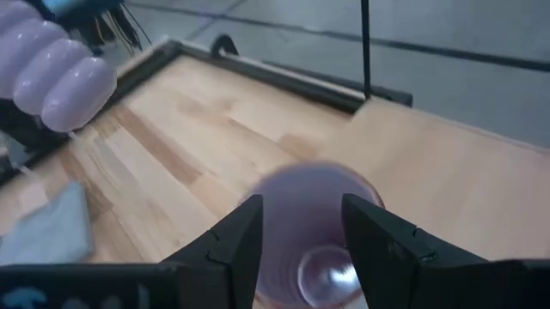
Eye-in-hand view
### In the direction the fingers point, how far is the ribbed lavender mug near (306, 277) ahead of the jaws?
Roughly 0.077 m

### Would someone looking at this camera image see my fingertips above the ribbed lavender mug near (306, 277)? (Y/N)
Y

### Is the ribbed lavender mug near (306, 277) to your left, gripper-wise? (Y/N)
N

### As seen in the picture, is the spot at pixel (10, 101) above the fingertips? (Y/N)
Y

